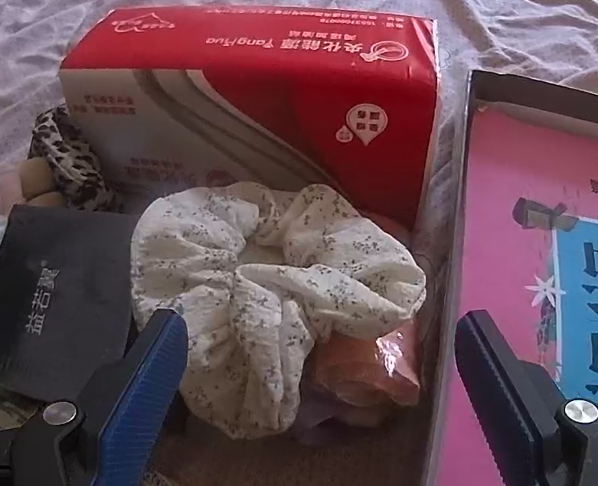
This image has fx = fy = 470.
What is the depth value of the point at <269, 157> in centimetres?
20.8 cm
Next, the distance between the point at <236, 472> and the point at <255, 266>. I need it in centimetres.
9.4 cm
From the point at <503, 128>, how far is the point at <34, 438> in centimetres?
25.3 cm
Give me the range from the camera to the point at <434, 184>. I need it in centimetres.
24.0 cm
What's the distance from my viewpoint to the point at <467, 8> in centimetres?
32.3 cm
